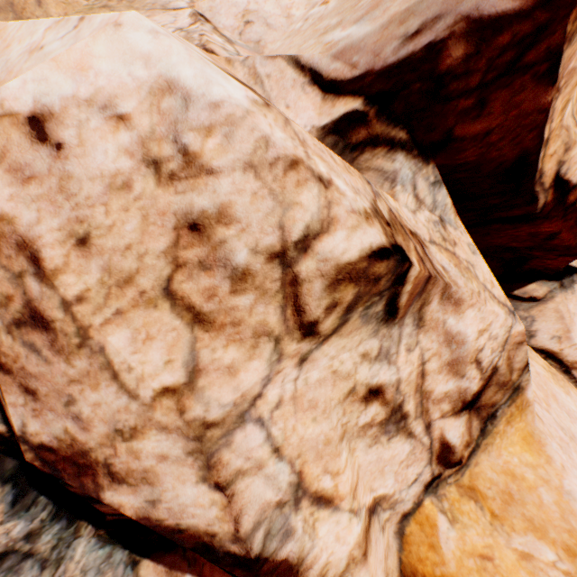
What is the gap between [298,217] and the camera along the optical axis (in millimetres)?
3479

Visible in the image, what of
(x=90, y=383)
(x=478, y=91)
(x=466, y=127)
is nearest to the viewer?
(x=90, y=383)

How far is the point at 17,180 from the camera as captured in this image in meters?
3.06

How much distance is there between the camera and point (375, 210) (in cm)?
414

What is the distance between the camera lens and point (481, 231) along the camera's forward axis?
304 inches

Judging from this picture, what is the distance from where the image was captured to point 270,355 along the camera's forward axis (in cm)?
370

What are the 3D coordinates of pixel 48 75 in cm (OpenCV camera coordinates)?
(-251, -223, 301)

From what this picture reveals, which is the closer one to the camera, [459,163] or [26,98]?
[26,98]

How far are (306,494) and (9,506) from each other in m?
6.84

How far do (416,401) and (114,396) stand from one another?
4.80 metres

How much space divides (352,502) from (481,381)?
3.41 m

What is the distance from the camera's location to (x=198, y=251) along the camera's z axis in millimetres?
3391

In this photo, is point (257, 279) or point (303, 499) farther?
point (303, 499)

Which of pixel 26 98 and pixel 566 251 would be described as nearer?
pixel 26 98

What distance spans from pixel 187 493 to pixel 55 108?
4889 millimetres

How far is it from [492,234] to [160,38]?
8397mm

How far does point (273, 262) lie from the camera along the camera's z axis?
138 inches

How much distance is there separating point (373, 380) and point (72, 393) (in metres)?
4.29

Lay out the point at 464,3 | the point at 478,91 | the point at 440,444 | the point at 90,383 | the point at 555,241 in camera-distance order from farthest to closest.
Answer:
1. the point at 555,241
2. the point at 440,444
3. the point at 478,91
4. the point at 464,3
5. the point at 90,383

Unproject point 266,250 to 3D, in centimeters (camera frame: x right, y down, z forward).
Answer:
(-27, -46, 348)

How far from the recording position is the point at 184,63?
3188 mm

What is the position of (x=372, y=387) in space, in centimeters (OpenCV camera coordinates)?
(138, 162, 473)

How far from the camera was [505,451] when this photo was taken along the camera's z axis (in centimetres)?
601
